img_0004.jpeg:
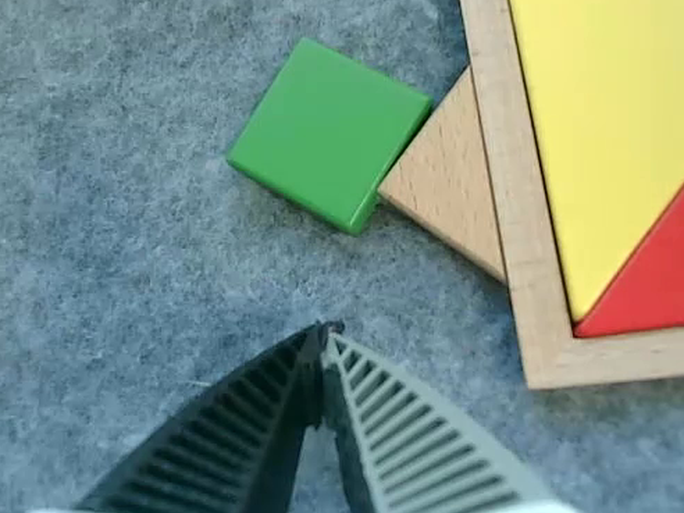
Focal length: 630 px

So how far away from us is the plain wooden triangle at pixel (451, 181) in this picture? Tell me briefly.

Approximately 13.7 cm.

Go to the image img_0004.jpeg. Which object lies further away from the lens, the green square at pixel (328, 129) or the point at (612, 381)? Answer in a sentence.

The farther one is the green square at pixel (328, 129).

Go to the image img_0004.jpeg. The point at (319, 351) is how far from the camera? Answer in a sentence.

I'd estimate 12.6 cm.

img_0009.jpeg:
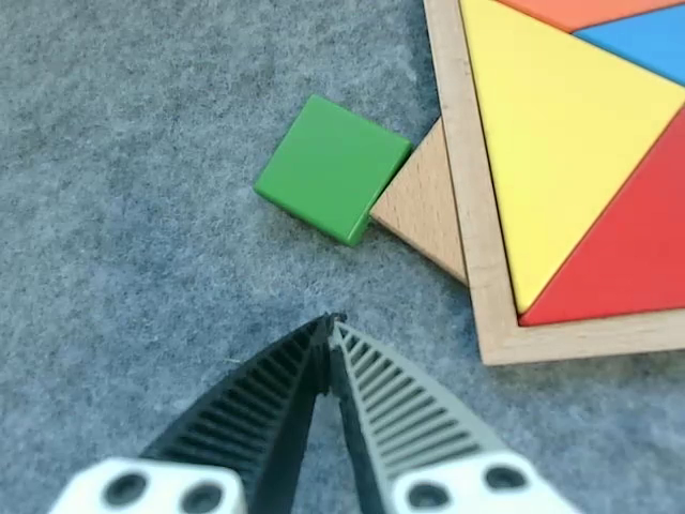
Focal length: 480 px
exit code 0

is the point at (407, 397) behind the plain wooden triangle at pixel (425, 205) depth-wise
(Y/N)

N.

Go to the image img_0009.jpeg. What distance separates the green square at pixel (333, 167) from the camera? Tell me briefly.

Close to 14.5 cm.

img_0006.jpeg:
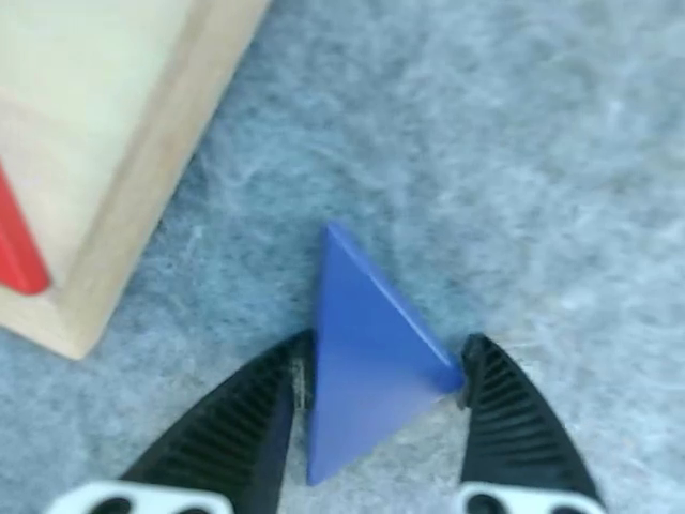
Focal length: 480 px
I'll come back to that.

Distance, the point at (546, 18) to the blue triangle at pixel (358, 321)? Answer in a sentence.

I get 6.9 cm.

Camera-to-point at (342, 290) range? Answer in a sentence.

I'd say 10.0 cm.

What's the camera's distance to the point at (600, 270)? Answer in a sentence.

It's 10.6 cm away.

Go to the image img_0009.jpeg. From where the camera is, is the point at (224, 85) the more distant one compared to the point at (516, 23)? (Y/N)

Y.

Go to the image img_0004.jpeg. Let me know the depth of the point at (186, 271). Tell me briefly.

Looks like 16.0 cm.

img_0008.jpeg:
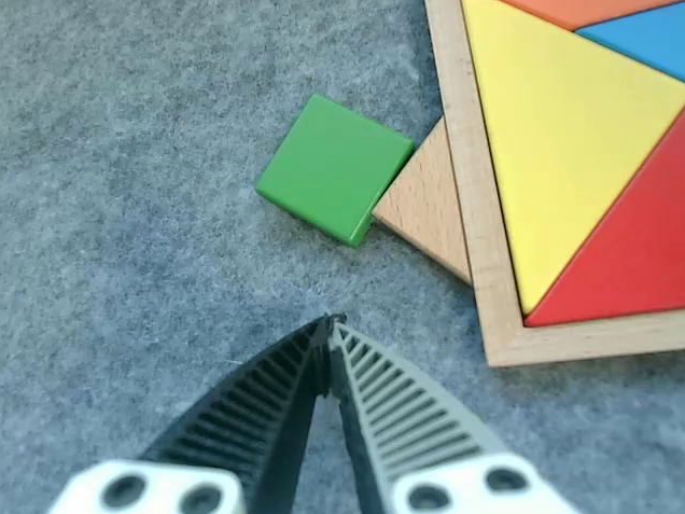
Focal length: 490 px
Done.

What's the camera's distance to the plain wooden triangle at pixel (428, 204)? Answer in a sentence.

The depth is 13.8 cm.

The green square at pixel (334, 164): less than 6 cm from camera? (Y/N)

N.

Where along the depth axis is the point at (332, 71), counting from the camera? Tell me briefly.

Estimated at 16.3 cm.

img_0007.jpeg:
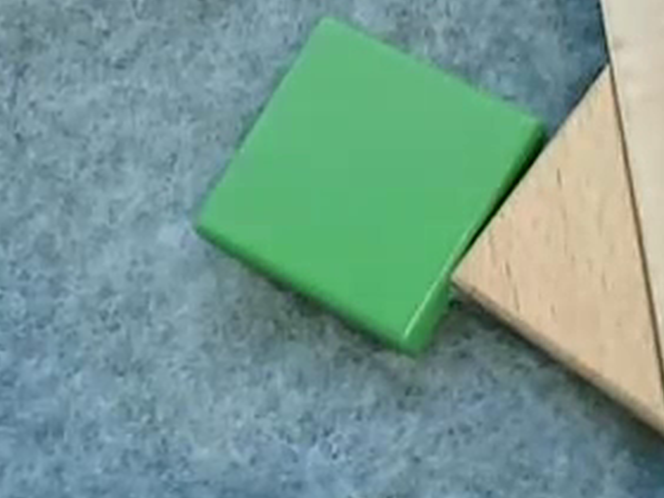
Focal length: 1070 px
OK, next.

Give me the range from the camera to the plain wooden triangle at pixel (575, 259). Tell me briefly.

13.7 cm or so.

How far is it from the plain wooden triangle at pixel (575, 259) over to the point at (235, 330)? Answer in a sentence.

It comes to 5.2 cm.

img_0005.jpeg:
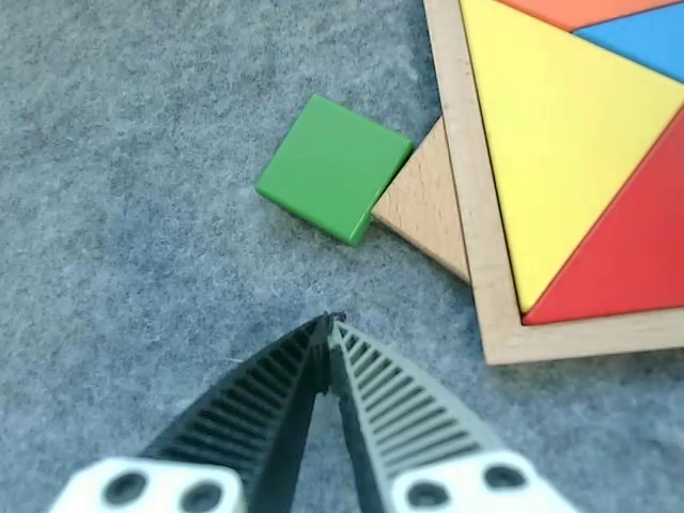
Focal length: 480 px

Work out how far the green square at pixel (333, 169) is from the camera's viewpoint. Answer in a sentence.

The depth is 14.5 cm.

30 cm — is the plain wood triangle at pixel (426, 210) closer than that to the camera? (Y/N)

Y.

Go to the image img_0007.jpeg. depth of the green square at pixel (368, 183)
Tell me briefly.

About 14.7 cm.

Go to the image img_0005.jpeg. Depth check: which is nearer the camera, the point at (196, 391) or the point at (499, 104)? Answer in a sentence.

The point at (499, 104) is closest.

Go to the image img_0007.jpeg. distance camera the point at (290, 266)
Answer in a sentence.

The depth is 14.7 cm.

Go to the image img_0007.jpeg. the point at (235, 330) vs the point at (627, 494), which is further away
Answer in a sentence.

The point at (235, 330), it's more distant.

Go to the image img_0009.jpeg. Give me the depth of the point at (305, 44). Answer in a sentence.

I'd estimate 16.8 cm.

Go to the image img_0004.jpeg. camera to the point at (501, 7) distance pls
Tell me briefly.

Depth: 14.0 cm.

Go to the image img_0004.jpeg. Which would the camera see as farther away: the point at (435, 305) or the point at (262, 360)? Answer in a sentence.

That's the point at (435, 305).

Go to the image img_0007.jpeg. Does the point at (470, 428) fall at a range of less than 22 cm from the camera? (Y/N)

Y.

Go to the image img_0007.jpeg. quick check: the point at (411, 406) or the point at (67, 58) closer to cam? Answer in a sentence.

The point at (411, 406) is nearer.

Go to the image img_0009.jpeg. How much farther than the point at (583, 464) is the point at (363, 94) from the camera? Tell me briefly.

About 3.4 cm.

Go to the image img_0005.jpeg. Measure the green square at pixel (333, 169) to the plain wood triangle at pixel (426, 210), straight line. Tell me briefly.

Best guess: 3.0 cm.

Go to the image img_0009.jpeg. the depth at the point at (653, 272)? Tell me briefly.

Approximately 11.7 cm.

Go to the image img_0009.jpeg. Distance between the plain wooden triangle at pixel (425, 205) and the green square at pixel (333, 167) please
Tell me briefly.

3.0 cm or so.

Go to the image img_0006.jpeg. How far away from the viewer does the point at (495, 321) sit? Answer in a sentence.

It's 11.1 cm away.

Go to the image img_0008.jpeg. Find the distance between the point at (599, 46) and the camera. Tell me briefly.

Depth: 13.0 cm.

